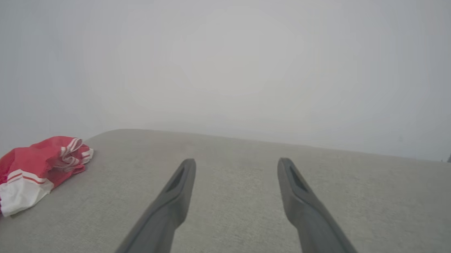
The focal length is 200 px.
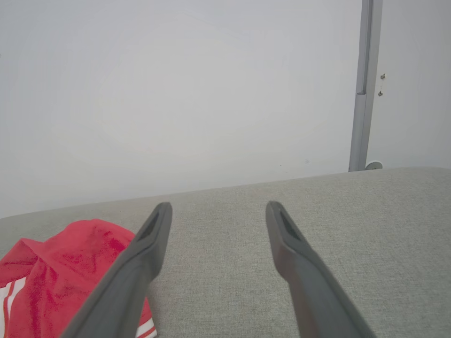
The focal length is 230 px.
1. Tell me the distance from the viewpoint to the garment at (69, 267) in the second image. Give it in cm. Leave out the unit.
21.3
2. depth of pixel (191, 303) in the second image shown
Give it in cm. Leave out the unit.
24.4
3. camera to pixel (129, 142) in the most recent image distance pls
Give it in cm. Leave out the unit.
59.0
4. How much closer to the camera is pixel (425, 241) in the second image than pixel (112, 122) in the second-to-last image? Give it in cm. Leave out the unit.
59.6
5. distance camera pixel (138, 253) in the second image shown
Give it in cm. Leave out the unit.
8.1
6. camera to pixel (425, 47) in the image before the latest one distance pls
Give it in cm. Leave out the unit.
38.7
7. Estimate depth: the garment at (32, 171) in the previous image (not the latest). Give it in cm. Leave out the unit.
37.8
